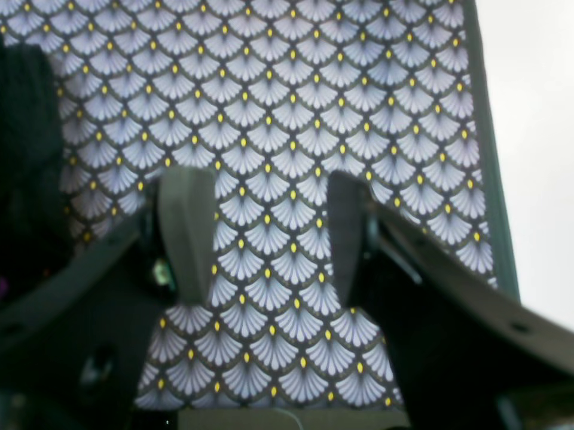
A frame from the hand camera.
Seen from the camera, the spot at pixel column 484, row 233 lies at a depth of twenty-five centimetres.
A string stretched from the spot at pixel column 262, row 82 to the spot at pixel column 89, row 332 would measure twenty-four centimetres.
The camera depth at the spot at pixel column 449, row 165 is twenty-six centimetres.
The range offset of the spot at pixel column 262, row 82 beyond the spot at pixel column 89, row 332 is twenty centimetres.
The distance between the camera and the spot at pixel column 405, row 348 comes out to eight centimetres.
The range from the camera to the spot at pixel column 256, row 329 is twenty-three centimetres.
